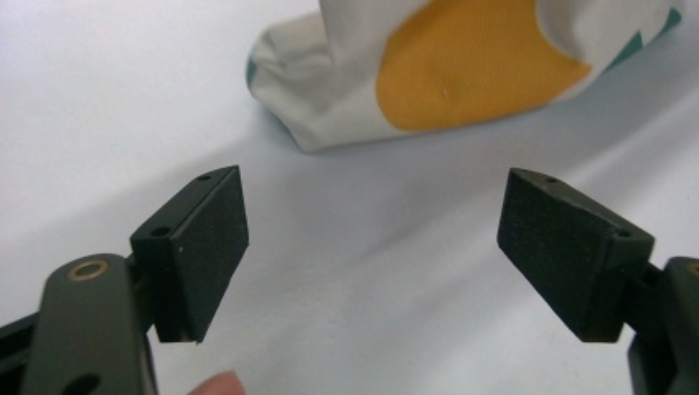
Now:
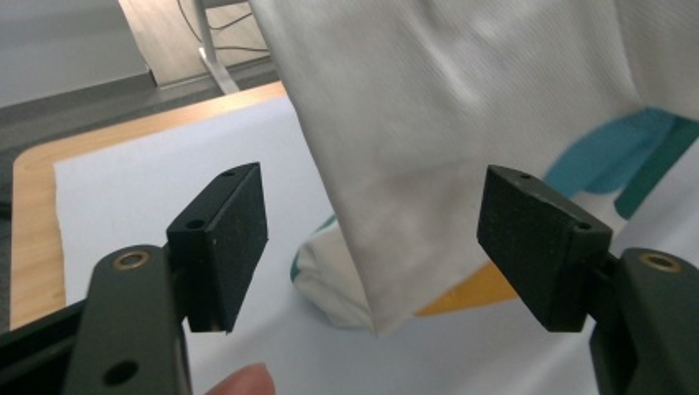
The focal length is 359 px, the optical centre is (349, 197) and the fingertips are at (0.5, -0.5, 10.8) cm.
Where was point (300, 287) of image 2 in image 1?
[260, 94]
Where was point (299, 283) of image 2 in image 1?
[257, 90]
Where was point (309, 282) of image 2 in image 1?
[268, 87]
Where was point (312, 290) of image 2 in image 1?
[273, 98]
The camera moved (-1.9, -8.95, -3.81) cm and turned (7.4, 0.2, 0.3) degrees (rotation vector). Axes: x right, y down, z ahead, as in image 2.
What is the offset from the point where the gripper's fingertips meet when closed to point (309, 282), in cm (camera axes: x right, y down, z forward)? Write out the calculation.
In image 1: (268, 87)
Lens distortion: small
Corrected for the turn = (268, 87) rotated by (-7.4, -0.2, -0.3) degrees = (269, 136)
Shift in y = 136 - 282 = -146 px
Pixels from centre = 136 - 197 = -61 px
Depth = (focal length * move down - pixels from centre * move ahead) / shift = (359 * (-8.95) - (-61) * (-3.81)) / (-146) = (-3213.05 - 232.41) / (-146) = -3445.46 / (-146) = 23.6 cm
Right of the camera = (x - centre x) * depth / focal length = (309 - 349) * 23.6 / 359 = -2.6 cm
Down from the camera = (y - centre y) * depth / focal length = (282 - 197) * 23.6 / 359 = 5.6 cm
Offset = (right, down, depth) - fingertips = (-2.6, 5.6, 23.6) - (0.5, -0.5, 10.8) = (-3.1, 6.1, 12.8) cm
Would the fingertips close on that exact spot? no
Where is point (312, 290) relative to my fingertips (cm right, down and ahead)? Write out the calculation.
In image 1: (273, 98)
Lens distortion: small
Corrected for the turn = (273, 98) rotated by (-7.4, -0.2, -0.3) degrees = (273, 147)
Shift in y = 147 - 290 = -143 px
Pixels from centre = 147 - 197 = -50 px
Depth = (focal length * move down - pixels from centre * move ahead) / shift = (359 * (-8.95) - (-50) * (-3.81)) / (-143) = (-3213.05 - 190.5) / (-143) = -3403.55 / (-143) = 23.8 cm
Right of the camera = (x - centre x) * depth / focal length = (312 - 349) * 23.8 / 359 = -2.5 cm
Down from the camera = (y - centre y) * depth / focal length = (290 - 197) * 23.8 / 359 = 6.2 cm
Offset = (right, down, depth) - fingertips = (-2.5, 6.2, 23.8) - (0.5, -0.5, 10.8) = (-3.0, 6.7, 13.0) cm
Would the fingertips close on that exact spot? no
